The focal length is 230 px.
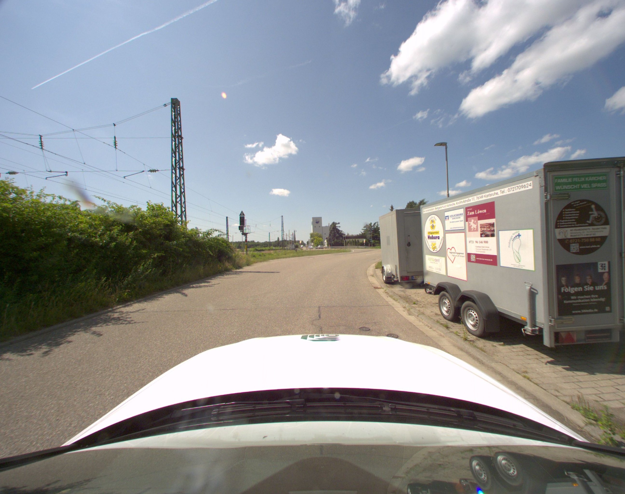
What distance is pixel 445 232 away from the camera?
15.5 feet

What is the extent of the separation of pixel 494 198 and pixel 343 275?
8.05 m

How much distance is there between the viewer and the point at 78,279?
5981 millimetres

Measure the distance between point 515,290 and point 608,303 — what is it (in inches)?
35.0

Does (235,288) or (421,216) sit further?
(235,288)

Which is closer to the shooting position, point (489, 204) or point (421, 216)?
point (489, 204)

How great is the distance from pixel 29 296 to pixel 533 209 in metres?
8.48

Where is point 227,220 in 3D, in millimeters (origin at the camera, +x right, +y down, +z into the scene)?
(-27999, -7638, 72931)

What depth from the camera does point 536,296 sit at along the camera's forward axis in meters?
2.91

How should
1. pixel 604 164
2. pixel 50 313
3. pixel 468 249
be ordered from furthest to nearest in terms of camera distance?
pixel 50 313 > pixel 468 249 > pixel 604 164

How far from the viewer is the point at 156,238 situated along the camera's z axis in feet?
31.2

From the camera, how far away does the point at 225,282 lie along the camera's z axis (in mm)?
9755

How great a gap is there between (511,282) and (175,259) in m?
11.0

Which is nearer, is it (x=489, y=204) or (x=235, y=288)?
(x=489, y=204)

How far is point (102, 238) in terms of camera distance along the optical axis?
266 inches

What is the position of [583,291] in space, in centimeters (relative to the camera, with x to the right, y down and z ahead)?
(319, 54, 280)

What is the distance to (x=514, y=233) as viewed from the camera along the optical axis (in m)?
3.14

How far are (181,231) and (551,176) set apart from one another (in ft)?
39.8

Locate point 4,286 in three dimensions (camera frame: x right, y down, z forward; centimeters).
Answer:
(-565, 74, 423)

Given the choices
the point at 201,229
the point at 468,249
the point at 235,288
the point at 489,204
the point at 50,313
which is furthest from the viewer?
the point at 201,229

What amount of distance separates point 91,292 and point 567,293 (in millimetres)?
8949

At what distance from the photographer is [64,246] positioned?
5.52 meters

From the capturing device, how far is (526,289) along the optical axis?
295 centimetres
